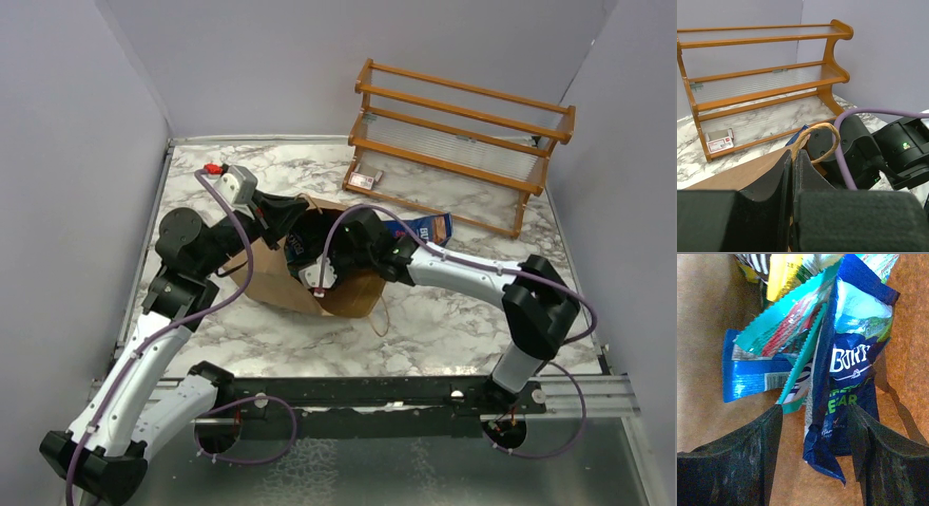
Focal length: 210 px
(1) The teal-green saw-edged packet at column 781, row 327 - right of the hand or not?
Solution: No
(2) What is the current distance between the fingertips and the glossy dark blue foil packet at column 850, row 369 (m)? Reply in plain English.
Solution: Distance from the claw tips to the glossy dark blue foil packet at column 850, row 369 is estimated at 0.045 meters.
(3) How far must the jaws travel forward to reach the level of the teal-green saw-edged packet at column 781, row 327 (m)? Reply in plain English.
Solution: The along-axis distance from the fingertips to the teal-green saw-edged packet at column 781, row 327 works out to 0.044 meters.
